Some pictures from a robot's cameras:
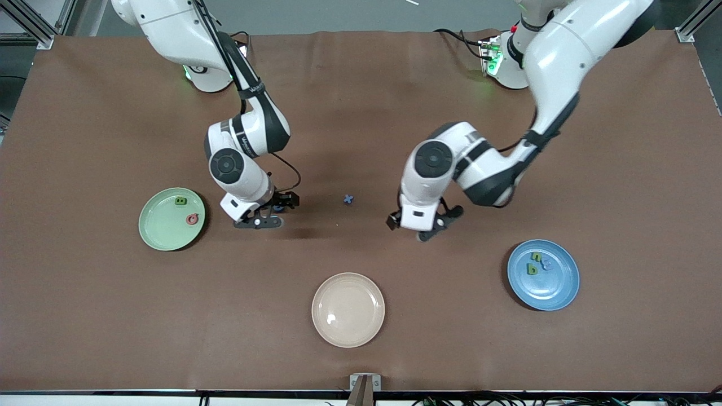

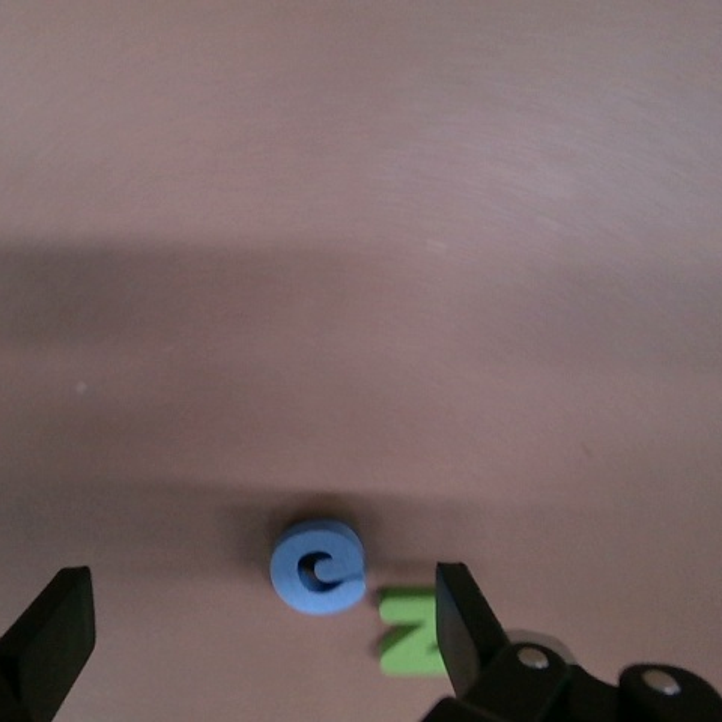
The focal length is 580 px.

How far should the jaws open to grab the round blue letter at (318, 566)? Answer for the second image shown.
0.032 meters
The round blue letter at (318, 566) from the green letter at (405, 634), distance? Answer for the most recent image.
0.040 meters
